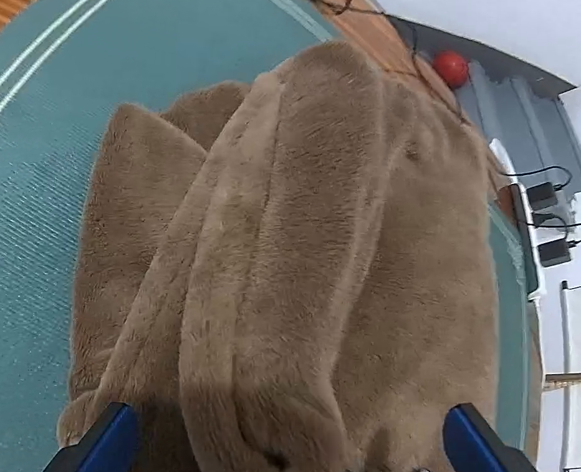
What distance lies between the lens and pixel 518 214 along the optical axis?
0.688 m

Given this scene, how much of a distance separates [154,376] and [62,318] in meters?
0.072

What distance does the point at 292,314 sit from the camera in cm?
11.5

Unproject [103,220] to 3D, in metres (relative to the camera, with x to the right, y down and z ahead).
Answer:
(-0.084, -0.009, 0.158)

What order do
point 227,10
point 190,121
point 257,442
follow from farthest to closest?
point 227,10 → point 190,121 → point 257,442

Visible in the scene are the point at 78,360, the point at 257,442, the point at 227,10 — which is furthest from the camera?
the point at 227,10

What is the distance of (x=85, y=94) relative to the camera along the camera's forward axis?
19.2 centimetres

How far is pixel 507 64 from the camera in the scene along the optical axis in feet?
5.698

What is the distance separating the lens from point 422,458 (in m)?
0.158

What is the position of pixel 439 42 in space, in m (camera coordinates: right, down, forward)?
(0.787, -1.072, 1.752)

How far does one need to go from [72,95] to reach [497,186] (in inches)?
28.13

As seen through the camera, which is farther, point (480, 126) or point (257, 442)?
point (480, 126)

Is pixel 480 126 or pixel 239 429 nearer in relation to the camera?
pixel 239 429

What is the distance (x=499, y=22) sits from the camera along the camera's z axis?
5.013 ft

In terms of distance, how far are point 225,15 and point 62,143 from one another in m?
0.198

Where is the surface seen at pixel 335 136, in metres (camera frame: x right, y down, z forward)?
(0.017, -0.038, 0.142)

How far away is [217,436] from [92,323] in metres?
0.078

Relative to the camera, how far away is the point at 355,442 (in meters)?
0.151

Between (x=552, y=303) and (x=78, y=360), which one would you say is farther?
(x=552, y=303)

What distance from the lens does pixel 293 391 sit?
0.339 feet

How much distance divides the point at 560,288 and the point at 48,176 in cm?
174.5

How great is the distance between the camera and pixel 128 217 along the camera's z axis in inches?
6.40

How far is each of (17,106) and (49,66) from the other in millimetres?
36
